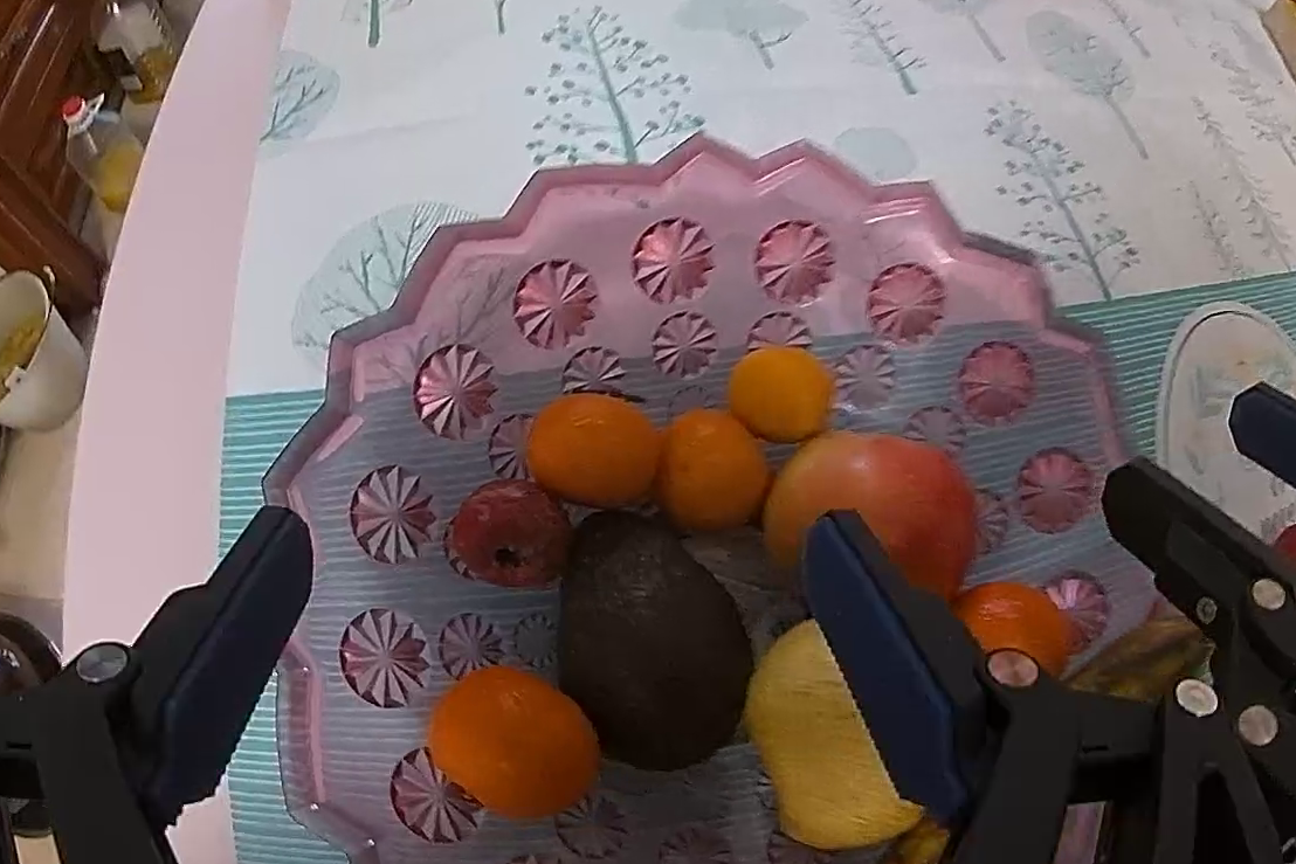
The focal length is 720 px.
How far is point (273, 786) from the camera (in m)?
0.20
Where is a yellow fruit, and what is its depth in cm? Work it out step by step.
Position in the image: (777, 386)
Endpoints: (777, 442), (783, 348)
Apparent size = √((783 - 777)² + (442 - 348)²) = 94 px
Real size ≈ 3.0 cm
Depth = focal length · real size / apparent size = 720 · 3.0 / 94 = 23.0 cm
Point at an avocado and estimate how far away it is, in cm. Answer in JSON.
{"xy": [654, 640], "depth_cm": 17.7}
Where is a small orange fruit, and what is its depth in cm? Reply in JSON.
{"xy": [510, 734], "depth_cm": 15.4}
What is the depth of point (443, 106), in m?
0.33
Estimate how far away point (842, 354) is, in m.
0.24
